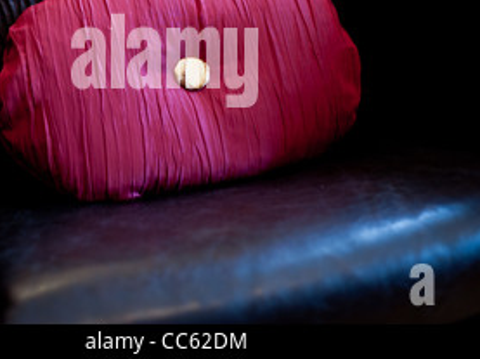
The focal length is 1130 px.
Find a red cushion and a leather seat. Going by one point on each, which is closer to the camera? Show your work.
Red cushion: at (151, 106), depth ≈ 107.6 cm
Leather seat: at (283, 247), depth ≈ 95.0 cm
Compare the depths: 95.0 < 107.6
Closer to the camera: leather seat
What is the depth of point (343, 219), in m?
0.98
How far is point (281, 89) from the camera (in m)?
1.10
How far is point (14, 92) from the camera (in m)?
1.07
